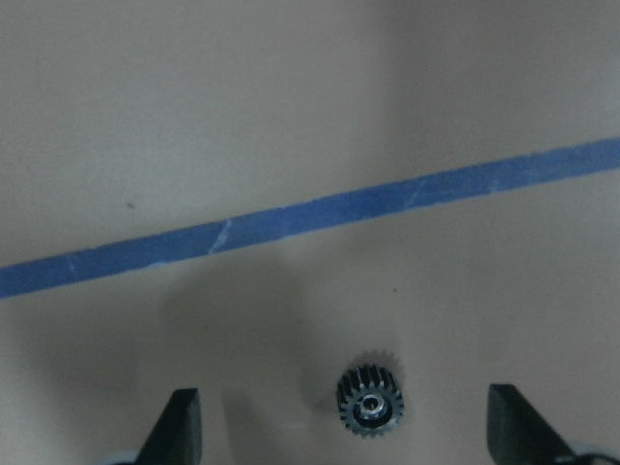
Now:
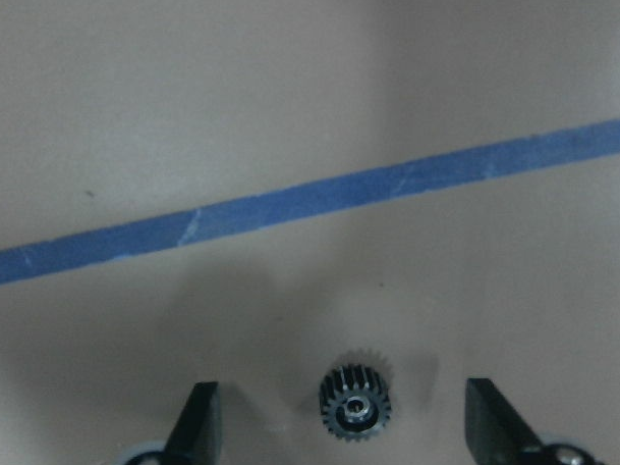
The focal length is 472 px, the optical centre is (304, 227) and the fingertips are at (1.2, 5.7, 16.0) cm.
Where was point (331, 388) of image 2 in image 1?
[348, 386]
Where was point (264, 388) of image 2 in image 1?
[284, 386]
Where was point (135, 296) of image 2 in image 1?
[168, 300]
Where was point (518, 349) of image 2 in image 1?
[523, 350]
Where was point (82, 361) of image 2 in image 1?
[116, 360]
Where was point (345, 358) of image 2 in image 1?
[361, 359]
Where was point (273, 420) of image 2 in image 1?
[292, 418]
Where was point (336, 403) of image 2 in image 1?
[353, 401]
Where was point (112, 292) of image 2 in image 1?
[147, 296]
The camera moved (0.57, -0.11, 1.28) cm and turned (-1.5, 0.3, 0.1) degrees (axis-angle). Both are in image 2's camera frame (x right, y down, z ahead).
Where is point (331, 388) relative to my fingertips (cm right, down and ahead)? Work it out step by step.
Match in image 1: (348, 386)
Lens distortion: small
Without the rotation = (348, 386) rotated by (1.5, -0.3, -0.1) degrees = (345, 372)
Shift in y = 372 - 388 = -16 px
Pixels from centre = 372 - 227 = 145 px
Depth = (focal length · move down - pixels from centre · move ahead) / shift = (472 · (-0.11) - 145 · 1.28) / (-16) = (-51.92 - 185.6) / (-16) = -237.52 / (-16) = 14.8 cm
Right of the camera = (x - centre x) · depth / focal length = (331 - 304) · 14.8 / 472 = 0.8 cm
Down from the camera = (y - centre y) · depth / focal length = (388 - 227) · 14.8 / 472 = 5.0 cm
From the fingertips = (right, down, depth) - fingertips = (0.8, 5.0, 14.8) - (1.2, 5.7, 16.0) = (-0.4, -0.7, -1.2) cm
Between the fingers? yes
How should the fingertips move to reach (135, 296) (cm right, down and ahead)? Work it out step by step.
Match in image 1: (168, 300)
Lens distortion: small
Without the rotation = (168, 300) rotated by (1.5, -0.3, -0.1) degrees = (166, 288)
Shift in x = 166 - 135 = 31 px
Pixels from centre = 166 - 304 = -138 px
Depth = (focal length · move right - pixels from centre · move ahead) / shift = (472 · 0.57 - (-138) · 1.28) / 31 = (269.04 - (-176.64)) / 31 = 445.68 / 31 = 14.4 cm
Right of the camera = (x - centre x) · depth / focal length = (135 - 304) · 14.4 / 472 = -5.2 cm
Down from the camera = (y - centre y) · depth / focal length = (296 - 227) · 14.4 / 472 = 2.1 cm
From the fingertips = (right, down, depth) - fingertips = (-5.2, 2.1, 14.4) - (1.2, 5.7, 16.0) = (-6.4, -3.6, -1.6) cm
Between the fingers? no
